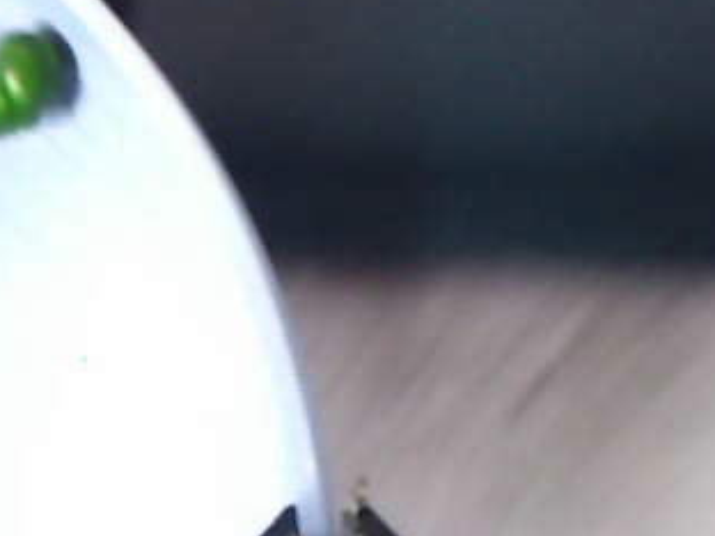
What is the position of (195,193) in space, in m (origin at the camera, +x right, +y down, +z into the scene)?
(-0.021, -0.010, 0.134)

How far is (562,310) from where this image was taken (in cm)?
22.9

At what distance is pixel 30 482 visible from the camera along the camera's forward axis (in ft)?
0.521

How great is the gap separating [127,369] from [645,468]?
0.119 meters

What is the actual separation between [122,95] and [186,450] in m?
0.051

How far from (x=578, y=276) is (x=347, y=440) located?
2.69 inches

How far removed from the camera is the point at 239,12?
0.276 metres

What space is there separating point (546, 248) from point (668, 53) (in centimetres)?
4.7

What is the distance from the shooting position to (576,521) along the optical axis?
0.222 meters

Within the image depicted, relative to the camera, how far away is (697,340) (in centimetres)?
21.6

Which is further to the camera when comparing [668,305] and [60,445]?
[668,305]

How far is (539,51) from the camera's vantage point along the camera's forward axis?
23.5 cm

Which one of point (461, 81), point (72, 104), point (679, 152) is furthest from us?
point (461, 81)

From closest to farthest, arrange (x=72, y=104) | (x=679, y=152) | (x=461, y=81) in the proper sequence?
(x=72, y=104), (x=679, y=152), (x=461, y=81)

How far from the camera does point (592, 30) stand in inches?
9.07

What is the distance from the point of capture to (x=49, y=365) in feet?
0.513

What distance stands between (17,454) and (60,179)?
4.4 centimetres

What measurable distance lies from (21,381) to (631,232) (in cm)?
12.8

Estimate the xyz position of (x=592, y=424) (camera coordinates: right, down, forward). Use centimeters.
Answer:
(5.1, 3.4, 22.3)

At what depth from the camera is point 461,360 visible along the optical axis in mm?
238

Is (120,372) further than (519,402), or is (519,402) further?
(519,402)

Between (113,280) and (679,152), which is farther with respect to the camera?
(679,152)

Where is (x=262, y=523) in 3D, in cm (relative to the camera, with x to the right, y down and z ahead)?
(-1.3, 3.5, 13.9)
